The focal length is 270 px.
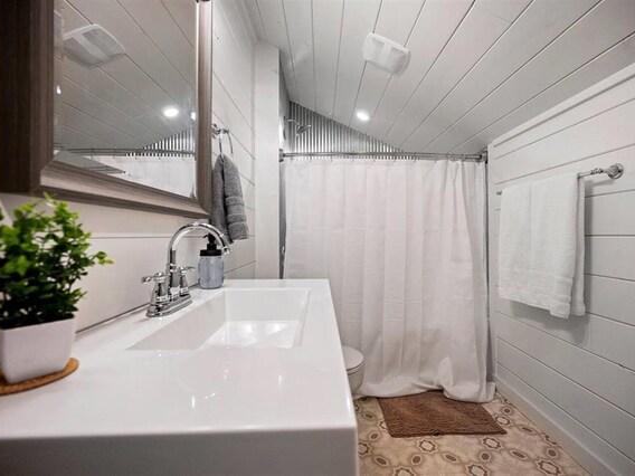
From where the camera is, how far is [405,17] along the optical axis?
117 cm

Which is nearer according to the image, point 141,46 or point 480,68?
point 141,46

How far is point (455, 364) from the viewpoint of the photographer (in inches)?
65.6

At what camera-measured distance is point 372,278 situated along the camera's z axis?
67.6 inches

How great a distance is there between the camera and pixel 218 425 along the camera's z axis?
269 mm

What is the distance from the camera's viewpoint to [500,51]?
1.09 metres

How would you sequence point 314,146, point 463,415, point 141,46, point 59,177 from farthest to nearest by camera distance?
point 314,146 → point 463,415 → point 141,46 → point 59,177

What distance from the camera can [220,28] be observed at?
1261mm

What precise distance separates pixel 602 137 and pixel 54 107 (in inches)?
68.3

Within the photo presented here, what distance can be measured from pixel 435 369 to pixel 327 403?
1.75m

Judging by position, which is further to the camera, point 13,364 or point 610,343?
point 610,343

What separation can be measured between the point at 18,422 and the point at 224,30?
5.10ft

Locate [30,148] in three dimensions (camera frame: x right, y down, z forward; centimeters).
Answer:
(-43, -14, 43)

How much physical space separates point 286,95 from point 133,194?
2.09 metres

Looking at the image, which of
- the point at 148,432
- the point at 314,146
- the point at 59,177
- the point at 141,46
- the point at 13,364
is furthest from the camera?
the point at 314,146

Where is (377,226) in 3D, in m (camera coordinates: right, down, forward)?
(0.39, -0.08, 1.73)

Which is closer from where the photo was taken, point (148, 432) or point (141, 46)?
point (148, 432)

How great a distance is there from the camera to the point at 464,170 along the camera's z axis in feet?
5.64

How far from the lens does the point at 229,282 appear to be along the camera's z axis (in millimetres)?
1179

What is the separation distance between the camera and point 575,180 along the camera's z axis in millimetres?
1110

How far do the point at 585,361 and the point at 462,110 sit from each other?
4.58 feet

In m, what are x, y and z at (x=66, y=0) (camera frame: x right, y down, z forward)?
(-0.46, -0.43, 0.52)

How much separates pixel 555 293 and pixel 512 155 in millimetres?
824
